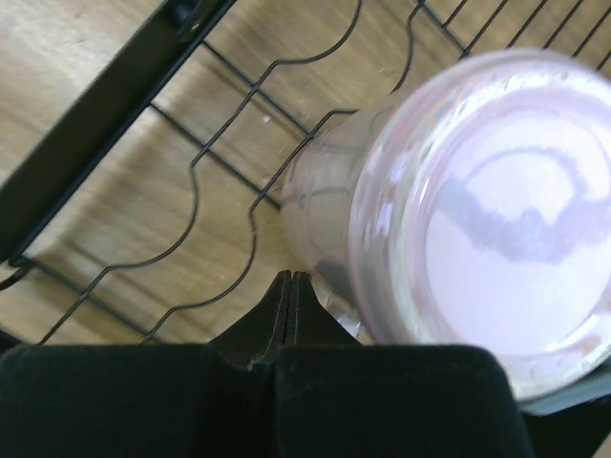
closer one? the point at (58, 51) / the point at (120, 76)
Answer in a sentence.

The point at (120, 76) is nearer the lens.

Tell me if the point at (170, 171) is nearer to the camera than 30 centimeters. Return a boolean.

True

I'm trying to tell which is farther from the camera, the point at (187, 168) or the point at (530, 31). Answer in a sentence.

The point at (530, 31), it's more distant.

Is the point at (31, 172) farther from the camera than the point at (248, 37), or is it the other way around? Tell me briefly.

Farther: the point at (248, 37)

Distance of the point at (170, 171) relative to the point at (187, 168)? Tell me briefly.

0.9 centimeters or so.

